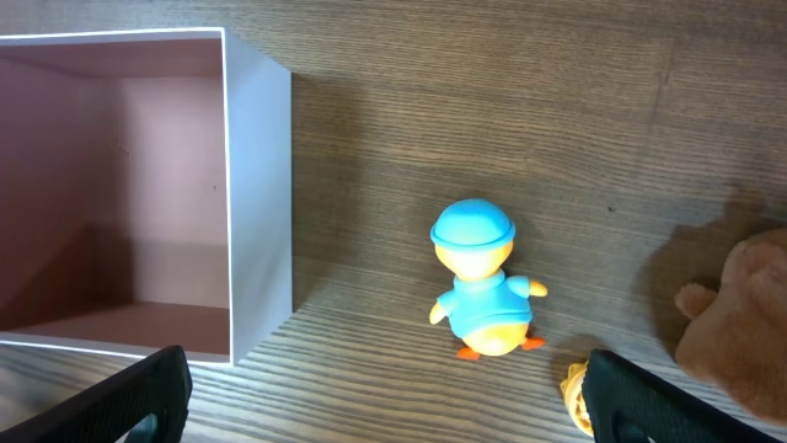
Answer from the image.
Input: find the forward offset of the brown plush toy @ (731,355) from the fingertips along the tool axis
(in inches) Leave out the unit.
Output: 4.0
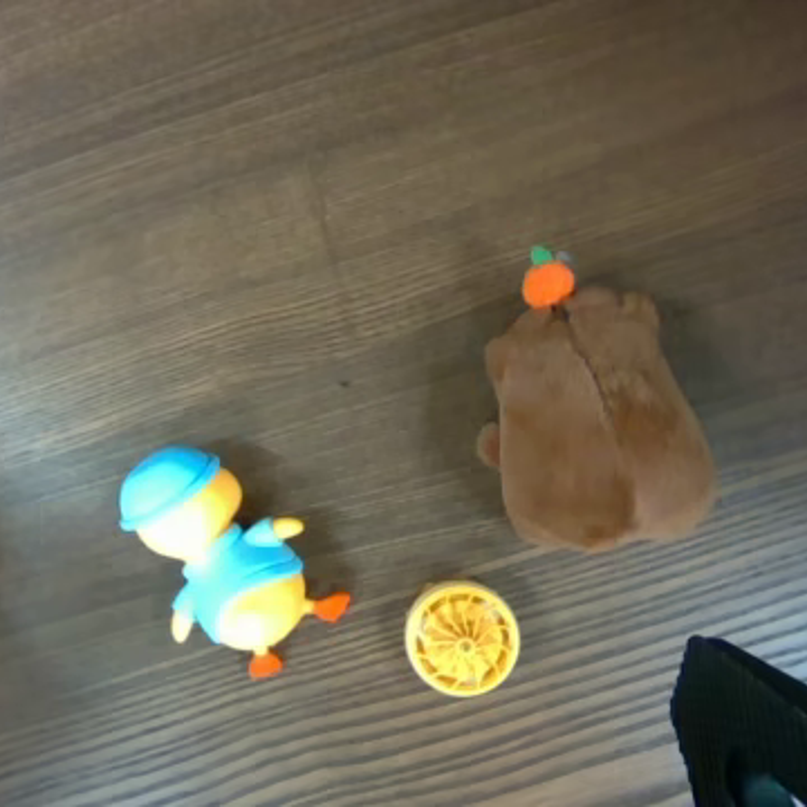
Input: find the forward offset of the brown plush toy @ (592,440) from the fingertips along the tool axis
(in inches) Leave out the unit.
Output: 6.7
